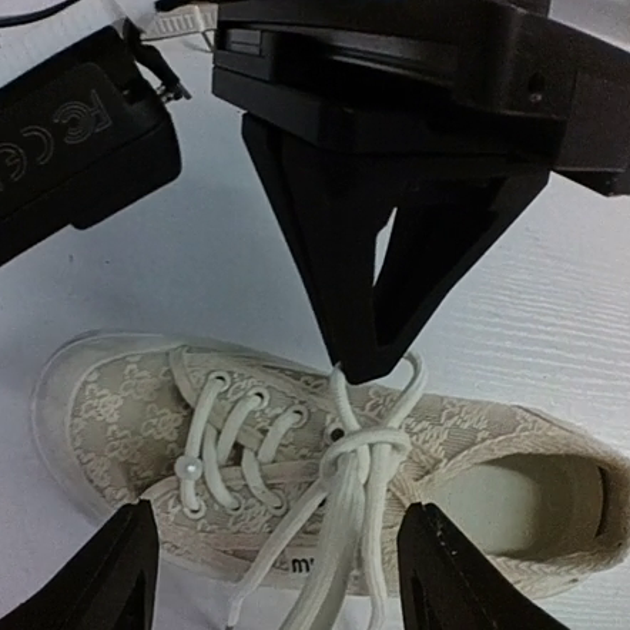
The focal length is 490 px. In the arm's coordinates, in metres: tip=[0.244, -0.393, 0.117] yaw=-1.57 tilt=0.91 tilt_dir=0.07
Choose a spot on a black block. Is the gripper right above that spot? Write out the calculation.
Black block: pixel (26, 161)
Where the gripper would land: (299, 518)
Error right in the image ≈ -0.031 m
Error up in the image ≈ 0.047 m
Image right, in the arm's axes = (cos(yaw), sin(yaw)) = (cos(-1.57), sin(-1.57)) = (0.001, -1.000)
Image up, in the arm's axes = (-sin(yaw), cos(yaw)) = (1.000, 0.001)
Move = error right · image right + error up · image up = -0.031 · (0.001, -1.000) + 0.047 · (1.000, 0.001) = (0.047, 0.031) m
Target = tip + move = (0.244, -0.393) + (0.047, 0.031) = (0.291, -0.362) m
Distance to move = √(0.047² + 0.031²) = 0.056 m
Lined up (within 0.02 m)? 0.056 ≥ 0.02, so no
